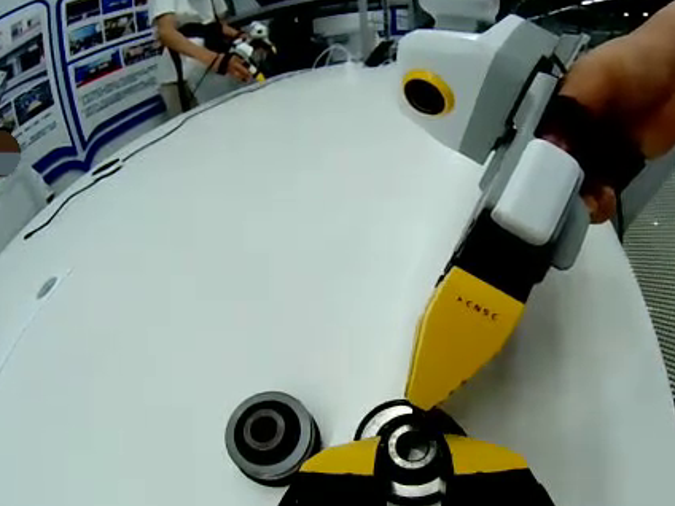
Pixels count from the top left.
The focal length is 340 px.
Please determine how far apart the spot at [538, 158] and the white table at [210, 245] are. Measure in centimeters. 26.7 centimeters
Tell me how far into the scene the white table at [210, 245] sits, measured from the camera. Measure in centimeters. 28.8 centimeters
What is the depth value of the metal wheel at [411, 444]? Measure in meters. 0.120 meters
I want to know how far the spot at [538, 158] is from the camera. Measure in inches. 3.4 inches
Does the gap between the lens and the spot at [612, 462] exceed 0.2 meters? Nope
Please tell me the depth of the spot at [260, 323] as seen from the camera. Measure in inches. 8.0 inches
